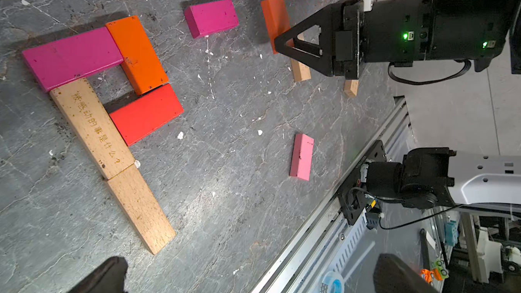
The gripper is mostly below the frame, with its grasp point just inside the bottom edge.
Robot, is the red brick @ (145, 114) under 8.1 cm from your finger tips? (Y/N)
N.
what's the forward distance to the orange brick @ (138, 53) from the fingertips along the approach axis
16.4 cm.
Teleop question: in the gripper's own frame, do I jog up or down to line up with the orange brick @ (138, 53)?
Up.
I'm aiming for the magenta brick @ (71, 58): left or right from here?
Left.
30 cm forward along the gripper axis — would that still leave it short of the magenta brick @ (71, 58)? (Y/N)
N.
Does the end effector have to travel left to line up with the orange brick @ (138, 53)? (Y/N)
Y.
